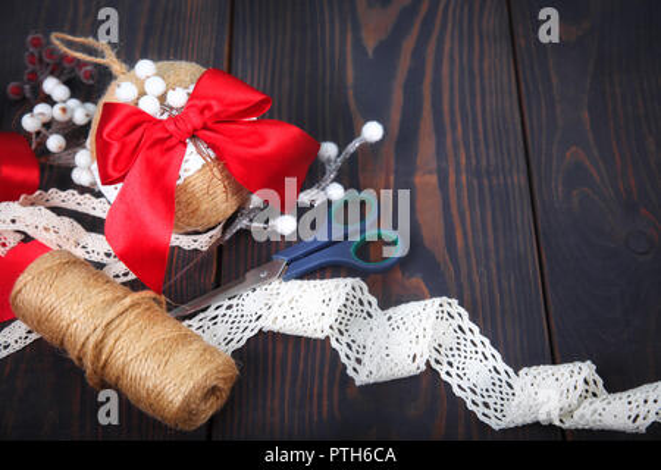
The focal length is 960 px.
For a two-finger grasp, how wide is the jute twine spool at [122, 341] (mm)? Leave out the unit.
Answer:
52
Can I get the width of the red ribbon tail at [146, 218] (mm)? Leave out the unit.
Answer:
33
Figure out the length of the scissors at [313, 253]. Answer in mm. Leave out the unit.
Answer:
128
What distance separates the scissors at [313, 253] from the camera (mm)? Leave out the unit.
Answer:
519
How far do you reckon the red ribbon tail at [146, 218] is from the scissors at [313, 253] (mm)? Leave out the unit.
Answer:
93
how long the hanging twine loop at [90, 44] in real life
Answer in mm. Leave out the unit.
Answer:
44
Hey, how wide's the red satin ribbon bow at [163, 157] (mm)? Leave out the unit.
Answer:
98
